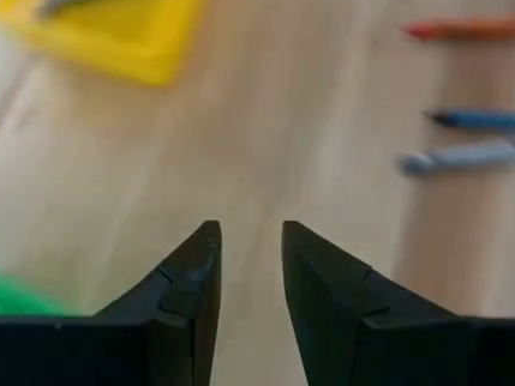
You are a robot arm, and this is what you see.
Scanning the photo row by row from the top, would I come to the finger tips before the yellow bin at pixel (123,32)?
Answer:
no
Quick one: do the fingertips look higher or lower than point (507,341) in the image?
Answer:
higher
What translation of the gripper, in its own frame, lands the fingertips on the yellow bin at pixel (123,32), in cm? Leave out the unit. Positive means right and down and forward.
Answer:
[-6.7, -5.5, 14.2]
